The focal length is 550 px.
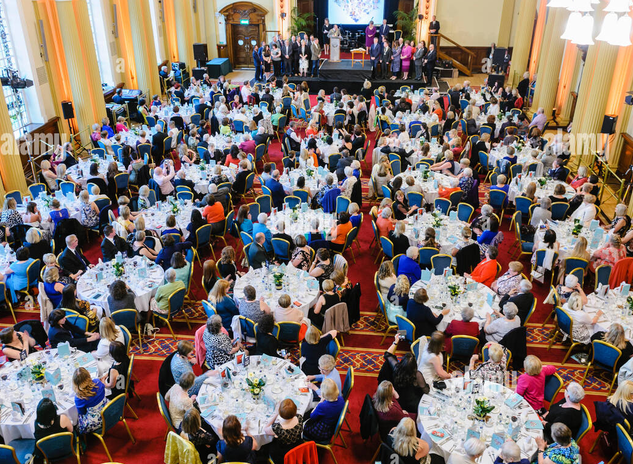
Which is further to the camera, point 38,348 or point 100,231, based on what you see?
point 100,231

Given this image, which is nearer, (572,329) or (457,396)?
(457,396)

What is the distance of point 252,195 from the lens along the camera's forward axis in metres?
14.5

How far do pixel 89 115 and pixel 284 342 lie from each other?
44.5 ft

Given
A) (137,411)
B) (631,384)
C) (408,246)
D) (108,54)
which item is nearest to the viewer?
(631,384)

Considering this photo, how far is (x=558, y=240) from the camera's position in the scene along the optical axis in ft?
33.8

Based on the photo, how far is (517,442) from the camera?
5871 mm

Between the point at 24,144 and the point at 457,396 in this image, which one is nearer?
the point at 457,396

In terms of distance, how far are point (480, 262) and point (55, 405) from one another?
709cm

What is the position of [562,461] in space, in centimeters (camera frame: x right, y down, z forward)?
(246, 230, 550)

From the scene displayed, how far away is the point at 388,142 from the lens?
14.9m

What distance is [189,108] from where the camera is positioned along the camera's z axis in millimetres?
19051

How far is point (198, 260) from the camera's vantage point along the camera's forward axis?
35.9 feet

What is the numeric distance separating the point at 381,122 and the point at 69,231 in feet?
33.8

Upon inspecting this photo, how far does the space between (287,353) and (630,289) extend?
580 centimetres

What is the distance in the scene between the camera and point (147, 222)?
1096 centimetres

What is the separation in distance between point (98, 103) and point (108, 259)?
10838mm

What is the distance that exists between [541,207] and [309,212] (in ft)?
14.9

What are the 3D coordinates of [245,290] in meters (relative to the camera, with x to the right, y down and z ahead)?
(-1.00, 0.82, 7.67)

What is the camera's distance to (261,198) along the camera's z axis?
11.9m

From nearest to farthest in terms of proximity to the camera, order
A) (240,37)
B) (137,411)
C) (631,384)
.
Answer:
(631,384)
(137,411)
(240,37)

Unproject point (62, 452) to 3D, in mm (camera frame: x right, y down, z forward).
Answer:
(-2824, 2447, 5996)

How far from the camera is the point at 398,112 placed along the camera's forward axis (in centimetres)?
1723
